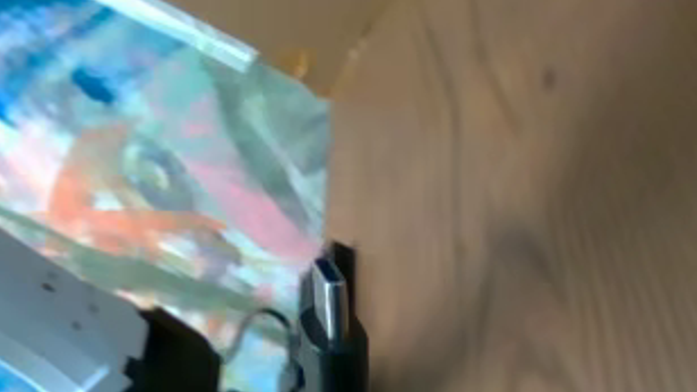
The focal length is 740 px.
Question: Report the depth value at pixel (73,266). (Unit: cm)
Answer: About 119.5 centimetres.

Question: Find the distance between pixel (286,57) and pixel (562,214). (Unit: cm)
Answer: About 59.9 centimetres.

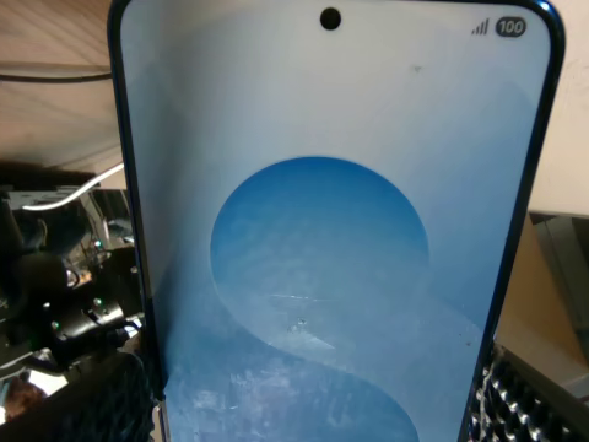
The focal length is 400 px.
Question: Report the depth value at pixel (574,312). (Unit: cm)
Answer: About 90.0 centimetres.

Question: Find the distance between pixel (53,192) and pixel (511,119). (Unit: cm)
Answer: About 62.6 centimetres.

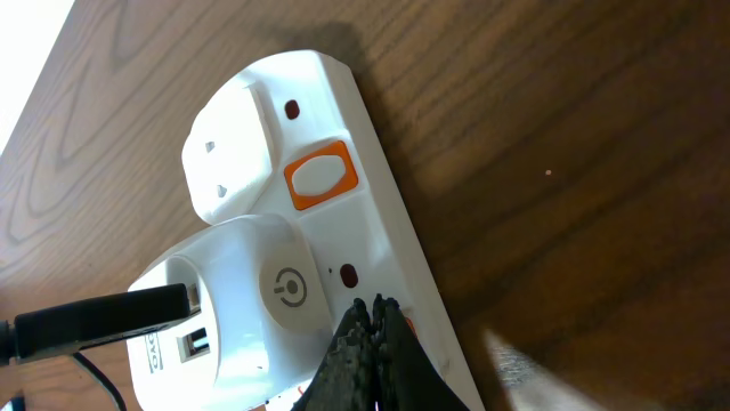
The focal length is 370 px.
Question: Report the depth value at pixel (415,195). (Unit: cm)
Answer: About 12.0 centimetres.

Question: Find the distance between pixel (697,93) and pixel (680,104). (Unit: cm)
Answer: About 0.3 centimetres.

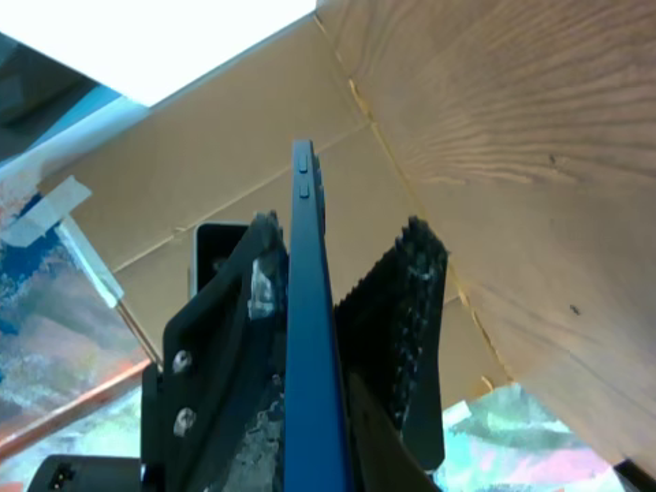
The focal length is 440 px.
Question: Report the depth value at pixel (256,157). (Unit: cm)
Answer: About 81.4 centimetres.

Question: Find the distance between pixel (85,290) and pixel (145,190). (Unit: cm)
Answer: About 24.0 centimetres.

